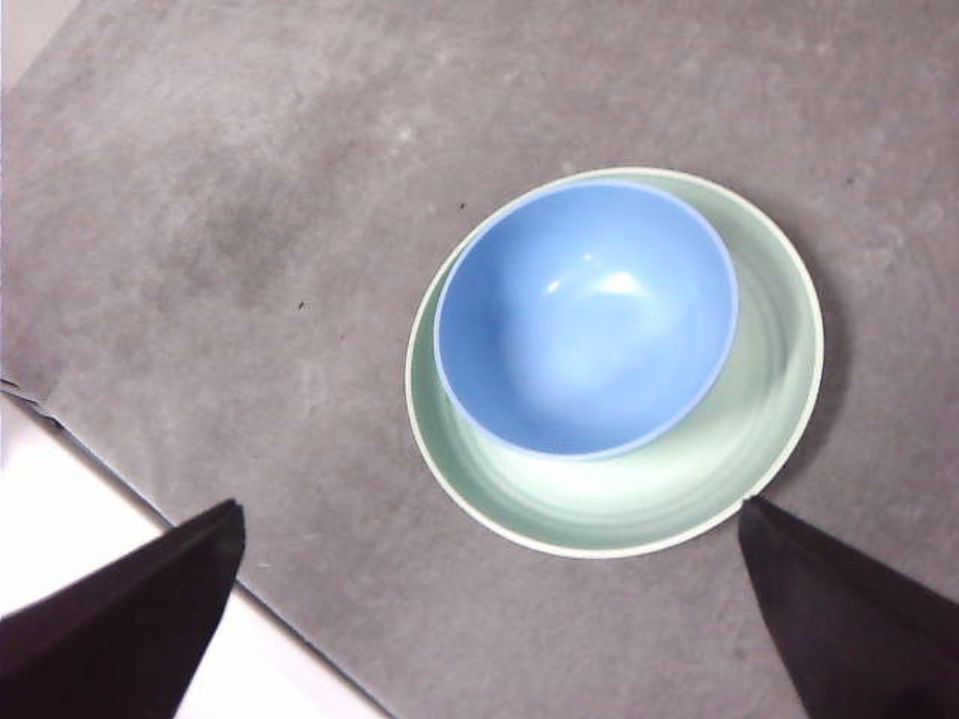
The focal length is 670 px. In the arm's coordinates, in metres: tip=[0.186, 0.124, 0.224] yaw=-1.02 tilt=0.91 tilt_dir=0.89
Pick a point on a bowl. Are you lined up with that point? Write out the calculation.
Bowl: at (586, 318)
Where the gripper would land if it went straight down: (675, 625)
Error right in the image ≈ -0.026 m
Error up in the image ≈ 0.149 m
Image right, in the arm's axes = (cos(yaw), sin(yaw)) = (cos(-1.02), sin(-1.02)) = (0.523, -0.852)
Image up, in the arm's axes = (-sin(yaw), cos(yaw)) = (0.852, 0.523)
Move = error right × image right + error up × image up = -0.026 × (0.523, -0.852) + 0.149 × (0.852, 0.523) = (0.113, 0.100) m
Target = tip + move = (0.186, 0.124) + (0.113, 0.100) = (0.299, 0.224) m
Distance to move = √(0.113² + 0.100²) = 0.151 m
Lined up (within 0.02 m)? 0.151 ≥ 0.02, so no
